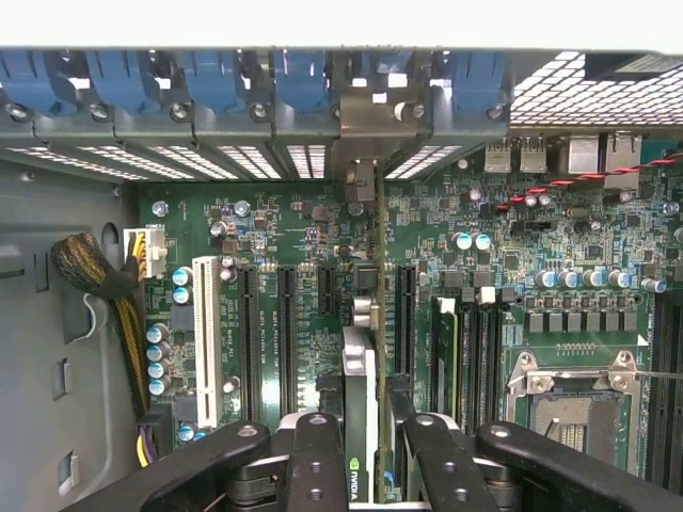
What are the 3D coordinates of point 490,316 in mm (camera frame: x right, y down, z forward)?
(79, 29, 220)

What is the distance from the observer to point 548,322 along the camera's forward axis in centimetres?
22.4

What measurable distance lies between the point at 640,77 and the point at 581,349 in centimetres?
17.5

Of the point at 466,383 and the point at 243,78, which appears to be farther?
the point at 466,383

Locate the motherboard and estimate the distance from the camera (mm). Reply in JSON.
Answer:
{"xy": [535, 256], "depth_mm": 224}

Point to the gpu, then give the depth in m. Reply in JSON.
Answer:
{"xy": [361, 416], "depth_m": 0.138}

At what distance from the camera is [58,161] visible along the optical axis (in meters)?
0.142

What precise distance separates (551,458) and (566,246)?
16.8 cm

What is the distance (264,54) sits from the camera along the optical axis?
105mm

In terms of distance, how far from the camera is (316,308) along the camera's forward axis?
0.222m

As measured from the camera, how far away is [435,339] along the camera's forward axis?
0.717 ft

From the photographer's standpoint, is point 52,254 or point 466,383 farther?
point 466,383

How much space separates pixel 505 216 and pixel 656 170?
87 mm

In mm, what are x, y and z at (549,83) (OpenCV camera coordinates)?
(66, -56, 131)

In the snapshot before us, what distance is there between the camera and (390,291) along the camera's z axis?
220 mm

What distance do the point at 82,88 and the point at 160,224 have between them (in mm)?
118

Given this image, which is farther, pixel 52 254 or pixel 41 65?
pixel 52 254

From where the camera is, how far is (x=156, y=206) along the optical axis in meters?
0.214

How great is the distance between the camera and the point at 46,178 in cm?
15.2
